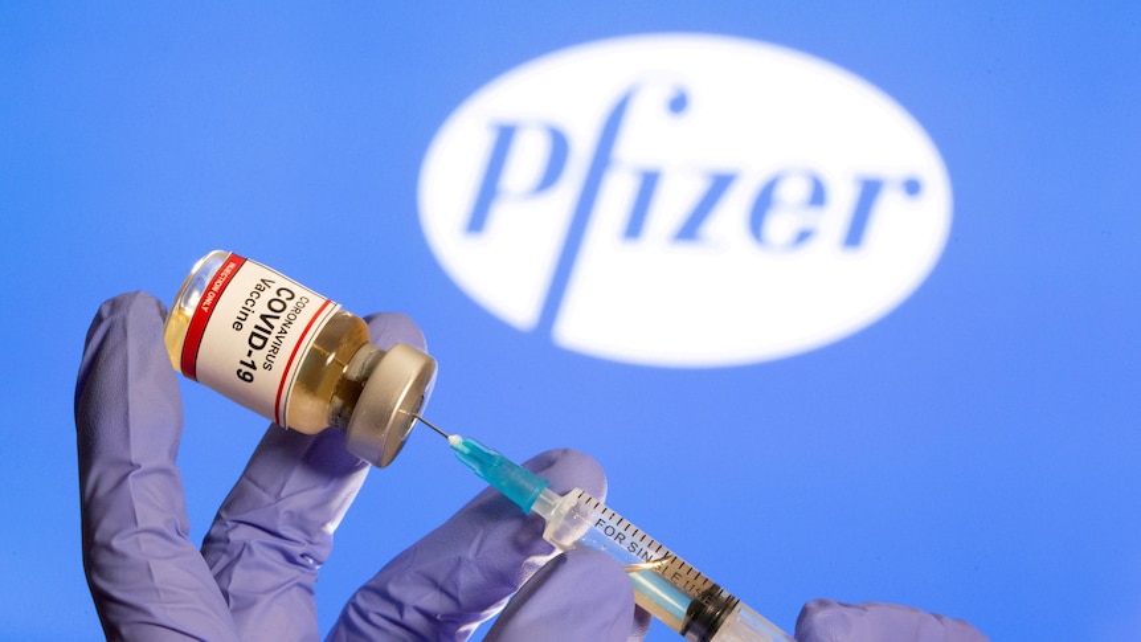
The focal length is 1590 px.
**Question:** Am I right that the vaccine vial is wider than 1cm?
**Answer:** Yes.

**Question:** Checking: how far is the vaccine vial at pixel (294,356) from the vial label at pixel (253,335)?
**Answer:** Roughly 0.8cm in a straight line.

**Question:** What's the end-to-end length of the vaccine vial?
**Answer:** It measures roughly 4.3cm.

